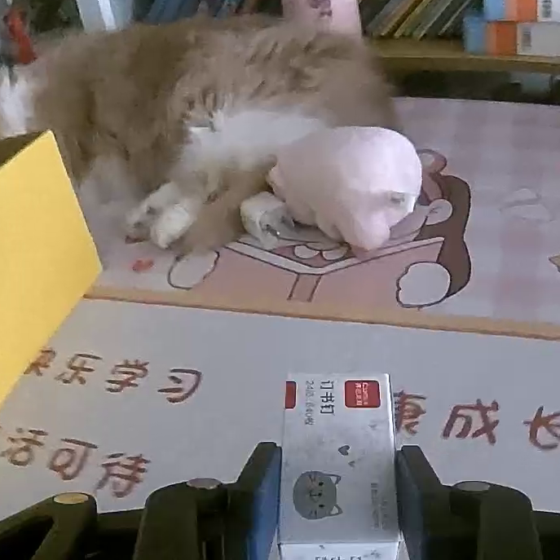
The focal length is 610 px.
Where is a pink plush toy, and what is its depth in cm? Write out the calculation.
Pixel: (350, 182)
Opposite edges: (322, 231), (370, 127)
Span in pixels = √((370 - 322)² + (231 - 127)²) = 115 px
Real span ≈ 7.7 cm
Depth = focal length × real span / span in pixels = 610 × 7.7 / 115 = 40.8 cm
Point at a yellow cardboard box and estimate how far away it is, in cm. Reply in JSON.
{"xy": [33, 263], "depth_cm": 36.3}
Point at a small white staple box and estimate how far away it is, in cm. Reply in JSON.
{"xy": [337, 440], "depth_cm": 12.7}
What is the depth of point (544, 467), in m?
0.266
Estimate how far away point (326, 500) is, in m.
0.119
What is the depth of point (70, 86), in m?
0.527
